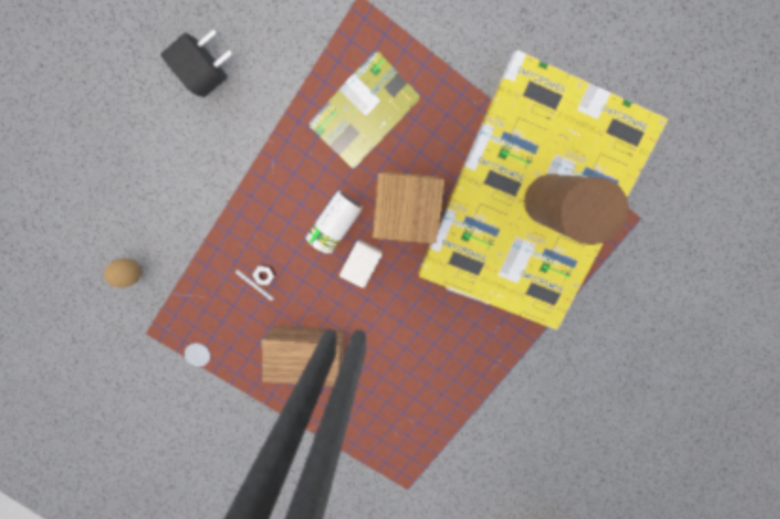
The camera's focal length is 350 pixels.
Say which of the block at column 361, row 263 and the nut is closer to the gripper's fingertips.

the block

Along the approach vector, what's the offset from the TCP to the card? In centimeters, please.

21.3 cm

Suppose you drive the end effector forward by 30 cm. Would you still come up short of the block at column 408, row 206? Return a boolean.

false

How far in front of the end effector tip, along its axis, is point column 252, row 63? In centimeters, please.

21.4 cm

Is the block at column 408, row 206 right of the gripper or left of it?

right

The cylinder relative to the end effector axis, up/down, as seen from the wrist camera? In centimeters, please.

up: 2.9 cm

